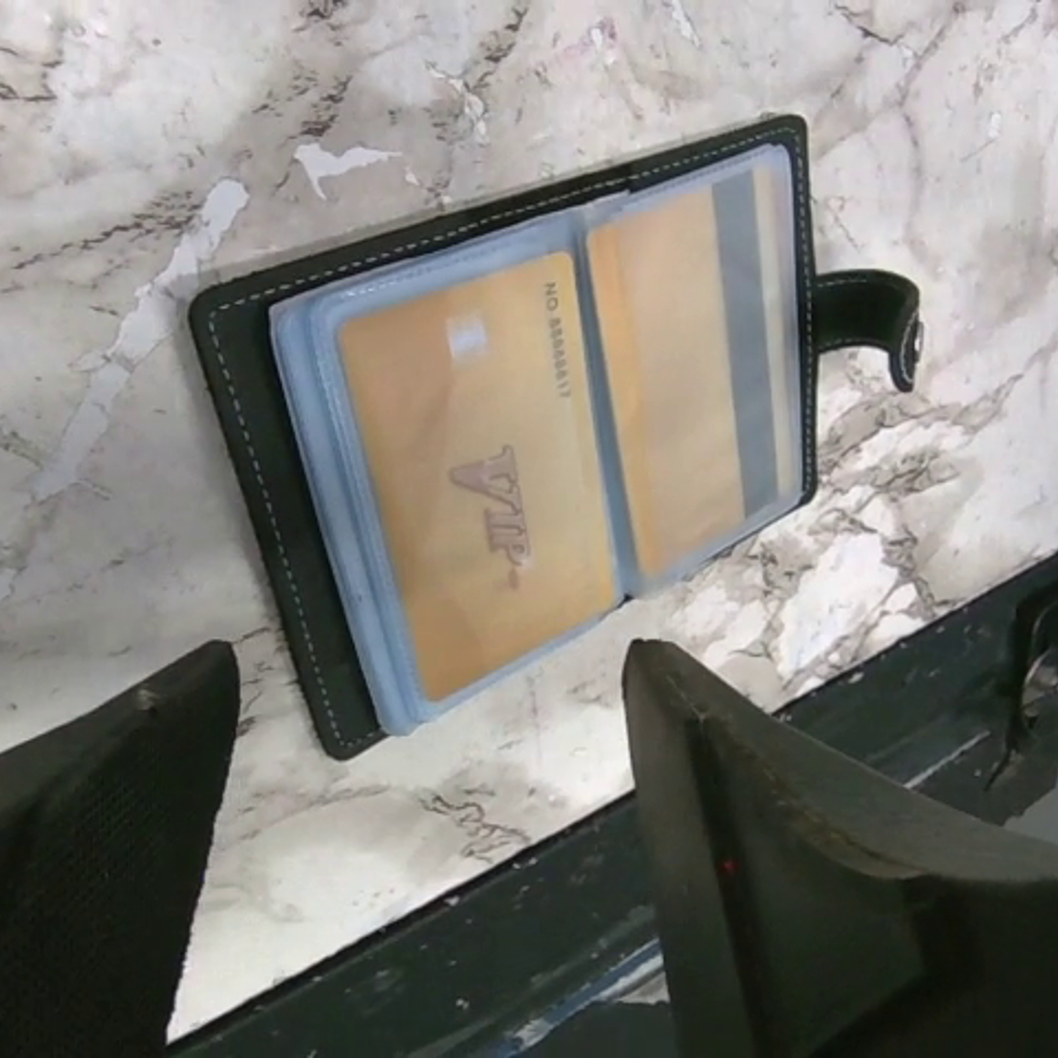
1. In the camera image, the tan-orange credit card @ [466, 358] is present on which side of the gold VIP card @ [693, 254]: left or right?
left
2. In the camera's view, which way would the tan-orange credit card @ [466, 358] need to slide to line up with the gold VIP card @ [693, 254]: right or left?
right
